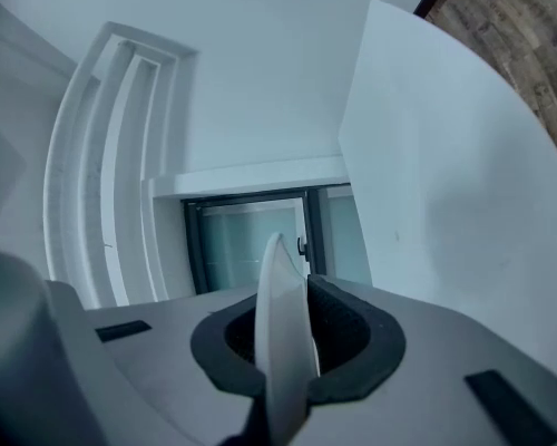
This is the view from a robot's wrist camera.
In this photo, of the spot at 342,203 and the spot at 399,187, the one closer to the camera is the spot at 399,187.
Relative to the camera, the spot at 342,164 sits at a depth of 29.1 inches.
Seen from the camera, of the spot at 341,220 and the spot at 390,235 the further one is the spot at 341,220.
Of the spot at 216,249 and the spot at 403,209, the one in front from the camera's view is the spot at 403,209.
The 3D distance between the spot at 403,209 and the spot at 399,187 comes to 2.0 inches.
